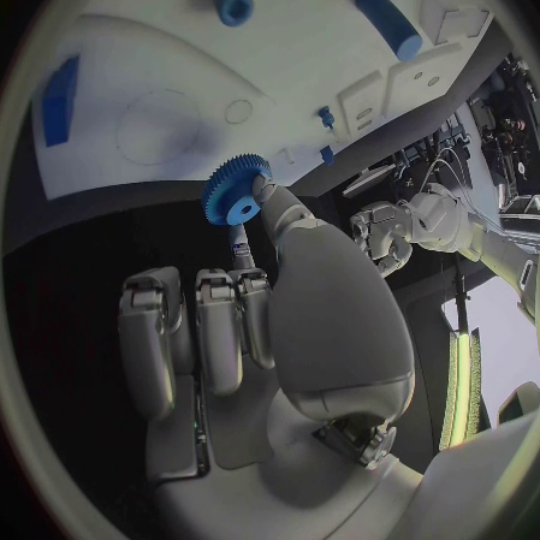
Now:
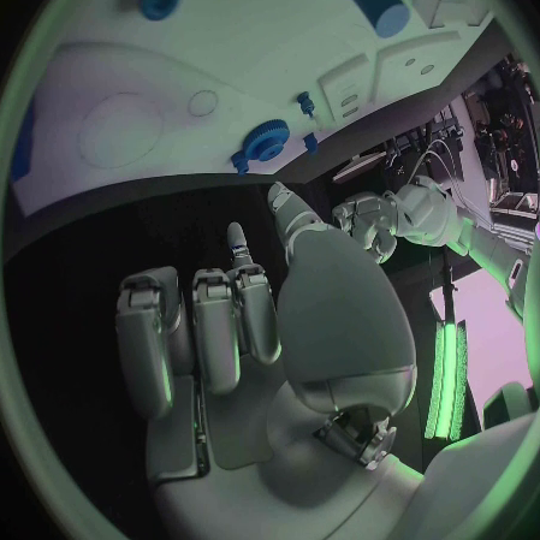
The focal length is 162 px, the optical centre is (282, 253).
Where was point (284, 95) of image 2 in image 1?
[308, 109]
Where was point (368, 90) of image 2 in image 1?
[381, 104]
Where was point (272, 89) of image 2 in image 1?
[298, 103]
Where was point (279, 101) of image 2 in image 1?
[303, 114]
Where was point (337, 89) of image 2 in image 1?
[354, 103]
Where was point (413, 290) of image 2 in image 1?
[428, 301]
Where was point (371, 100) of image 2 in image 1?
[383, 113]
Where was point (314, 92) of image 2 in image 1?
[334, 106]
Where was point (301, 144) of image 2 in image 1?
[318, 157]
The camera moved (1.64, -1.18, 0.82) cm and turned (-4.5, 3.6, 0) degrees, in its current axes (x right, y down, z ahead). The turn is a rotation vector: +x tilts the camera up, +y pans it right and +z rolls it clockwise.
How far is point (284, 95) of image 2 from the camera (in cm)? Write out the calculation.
Same point in image 1: (308, 109)
Lens distortion: too large to triangulate
Depth ≈ 12.6 cm
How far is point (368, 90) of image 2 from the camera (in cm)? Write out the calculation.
Same point in image 1: (381, 104)
Lens distortion: too large to triangulate
Depth ≈ 14.6 cm
